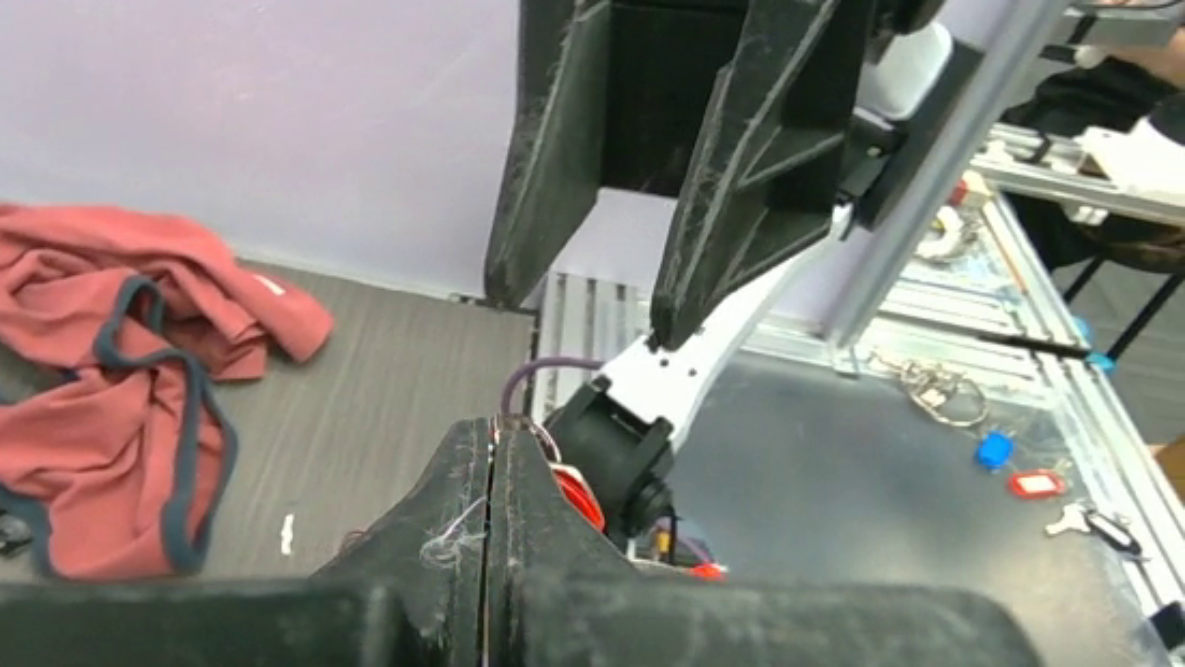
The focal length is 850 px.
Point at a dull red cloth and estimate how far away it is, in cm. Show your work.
Location: (132, 302)
Endpoints: (12, 511), (178, 217)
Span in the image = √((178 − 12)² + (511 − 217)²) = 338 px
True span ≈ 26.4 cm
Distance = focal length × true span ÷ span in the image = 850 × 26.4 ÷ 338 = 66.4 cm
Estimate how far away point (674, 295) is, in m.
0.159
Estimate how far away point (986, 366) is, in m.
0.845
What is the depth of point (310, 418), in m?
0.661
